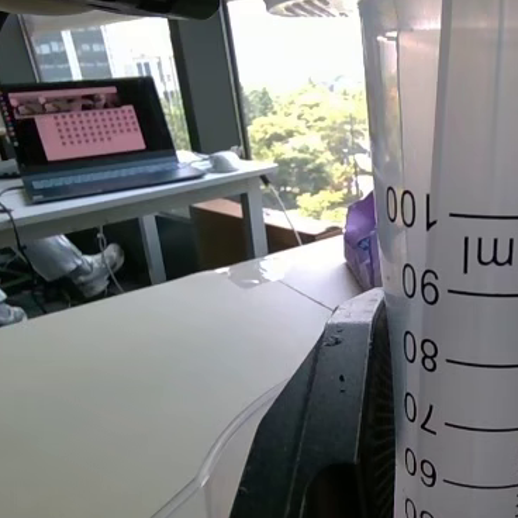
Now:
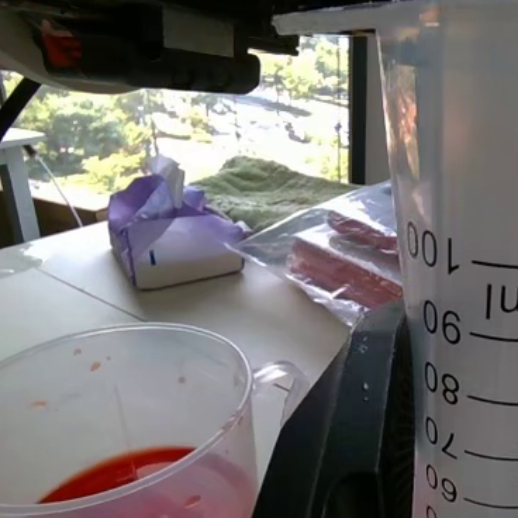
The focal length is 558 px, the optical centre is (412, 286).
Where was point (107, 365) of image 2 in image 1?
hidden
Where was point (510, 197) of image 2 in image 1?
moved
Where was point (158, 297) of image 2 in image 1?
hidden
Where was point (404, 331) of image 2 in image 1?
on the gripper
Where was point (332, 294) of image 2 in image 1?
out of view
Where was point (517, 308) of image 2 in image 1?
moved
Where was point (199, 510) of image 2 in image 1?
out of view
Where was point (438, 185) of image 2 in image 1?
moved
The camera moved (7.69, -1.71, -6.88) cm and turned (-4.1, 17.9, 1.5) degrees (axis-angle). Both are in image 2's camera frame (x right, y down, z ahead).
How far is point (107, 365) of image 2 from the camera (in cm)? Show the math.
Match in image 1: hidden, so can't triangulate
Estimated depth: about 21.3 cm
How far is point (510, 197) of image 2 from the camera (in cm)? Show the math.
Match in image 1: it moved, so can't triangulate
Estimated depth: about 6.1 cm
